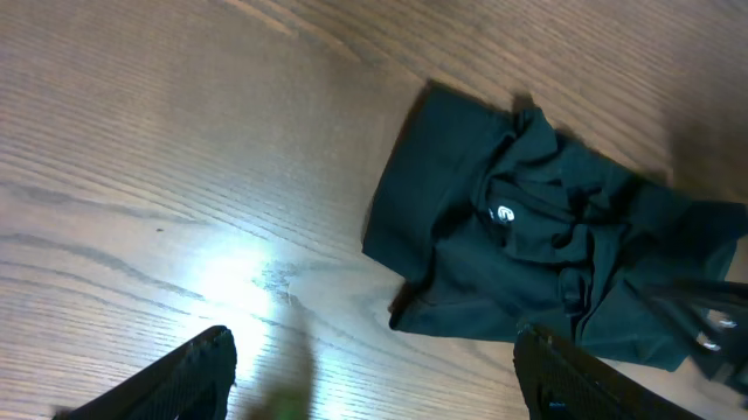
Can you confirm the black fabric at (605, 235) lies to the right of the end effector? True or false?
True
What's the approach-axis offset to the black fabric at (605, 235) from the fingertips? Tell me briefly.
Looks like 26.0 cm.
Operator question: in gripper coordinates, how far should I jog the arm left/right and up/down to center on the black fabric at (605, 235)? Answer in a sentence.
You'd move 23.1 cm right and 11.8 cm down.
